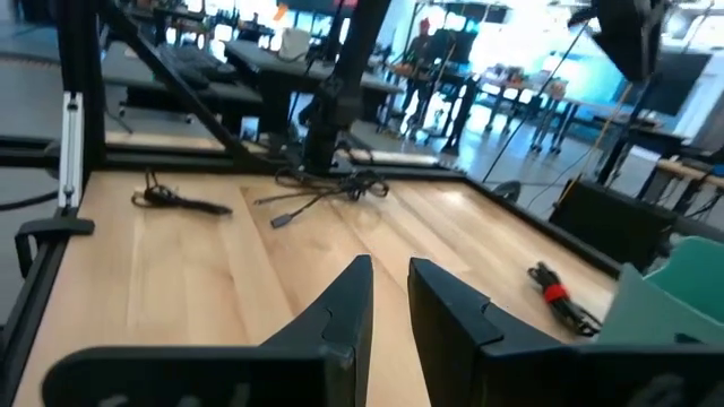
- Give the depth of the surface at column 389, row 156 relative to the camera. Report lengths in centimeters. Return JSON.
- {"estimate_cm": 86.9}
- Distance, the surface at column 580, row 189 to the surface at column 487, row 309, in centimeters? Return JSON.
- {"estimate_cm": 266.7}
- I'd like to know which is nearer the camera: the surface at column 487, row 309 or the surface at column 611, row 232. Return JSON.
- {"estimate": "surface at column 487, row 309"}
- Which of the surface at column 273, row 247 and the surface at column 580, row 189 is at the greater distance from the camera? Return JSON.
- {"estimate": "surface at column 580, row 189"}
- How far from the surface at column 611, row 232 is the surface at column 291, row 199, in centimeters? Return JSON.
- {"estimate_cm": 229.1}
- What is the depth value of the surface at column 79, row 152, in centimeters? Return JSON.
- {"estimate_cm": 45.0}
